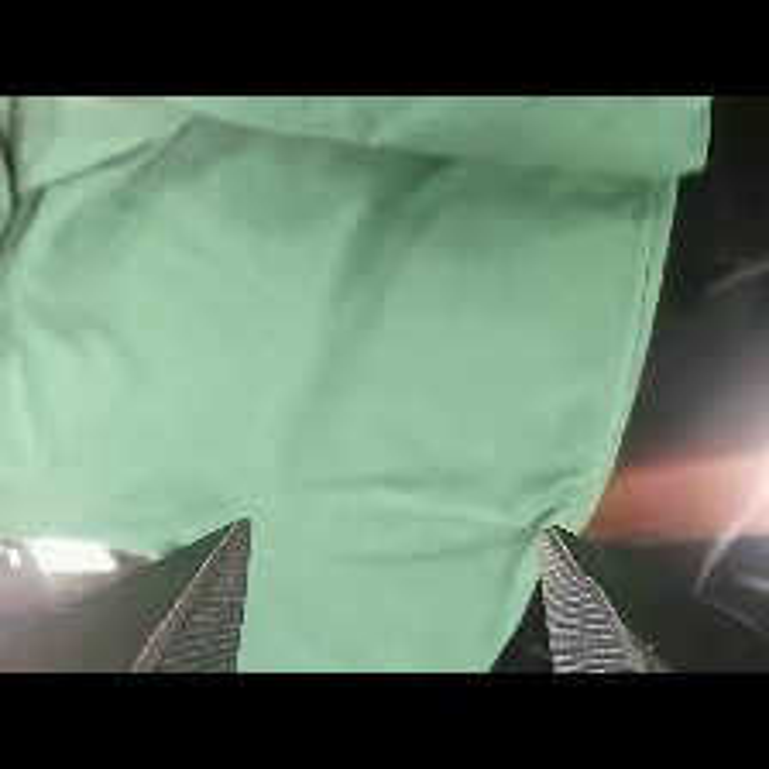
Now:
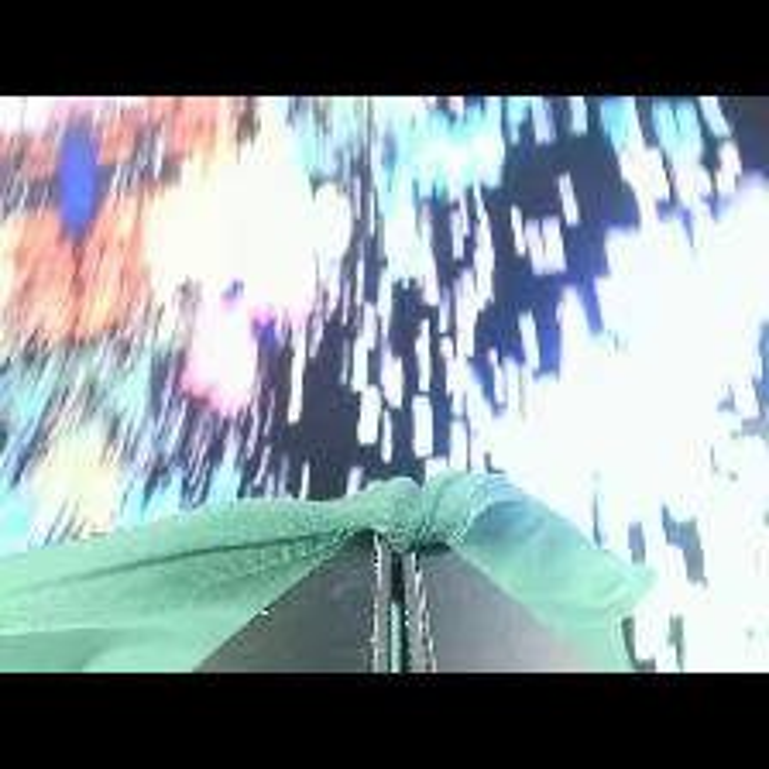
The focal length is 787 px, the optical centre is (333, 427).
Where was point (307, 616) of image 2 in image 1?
on the gripper
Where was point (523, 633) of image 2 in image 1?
on the gripper
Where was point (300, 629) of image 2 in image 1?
on the gripper
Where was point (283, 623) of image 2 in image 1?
on the gripper
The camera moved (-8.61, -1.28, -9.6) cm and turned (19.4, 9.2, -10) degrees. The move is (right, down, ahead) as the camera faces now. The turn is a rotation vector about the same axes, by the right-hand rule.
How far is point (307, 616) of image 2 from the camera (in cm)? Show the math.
Same point in image 1: it moves with the camera, so can't triangulate
Depth ≈ 11.5 cm
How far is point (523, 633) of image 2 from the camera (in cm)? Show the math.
Same point in image 1: it moves with the camera, so can't triangulate
Depth ≈ 11.0 cm
